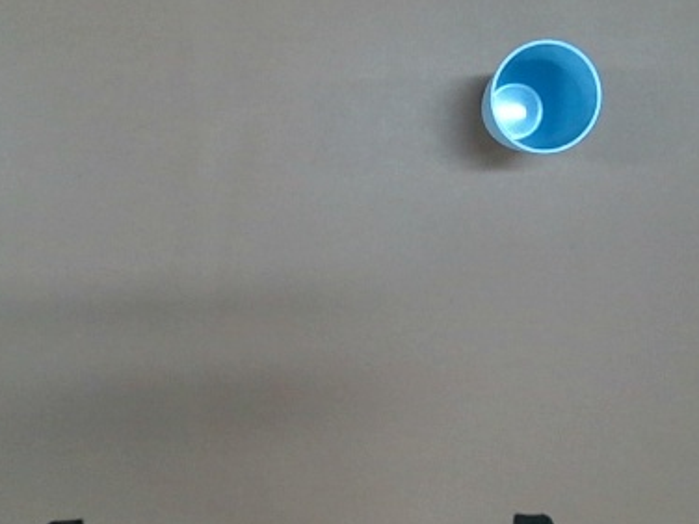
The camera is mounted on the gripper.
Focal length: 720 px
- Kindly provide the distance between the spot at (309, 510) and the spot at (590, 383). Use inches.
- around 10.9 in
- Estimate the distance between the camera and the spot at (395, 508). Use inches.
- around 25.7 in
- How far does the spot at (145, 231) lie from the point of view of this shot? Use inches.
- around 24.8 in
